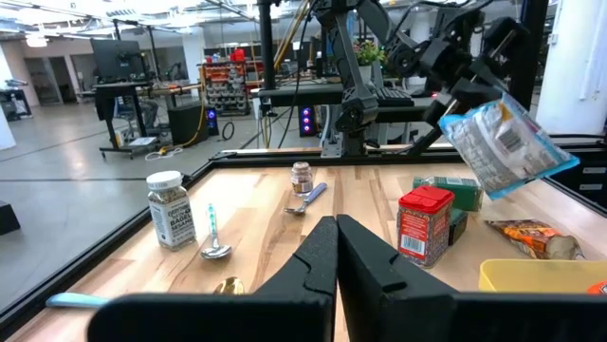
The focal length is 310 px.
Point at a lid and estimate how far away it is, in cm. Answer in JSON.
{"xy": [427, 199], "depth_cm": 36.4}
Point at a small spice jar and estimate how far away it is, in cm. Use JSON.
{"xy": [167, 196], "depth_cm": 42.5}
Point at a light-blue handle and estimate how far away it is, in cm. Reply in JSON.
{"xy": [68, 299], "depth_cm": 34.4}
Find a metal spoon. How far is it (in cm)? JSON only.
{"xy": [298, 212], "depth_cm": 52.0}
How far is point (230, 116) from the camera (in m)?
5.23
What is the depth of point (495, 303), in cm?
3.5
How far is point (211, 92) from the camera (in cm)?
496.7
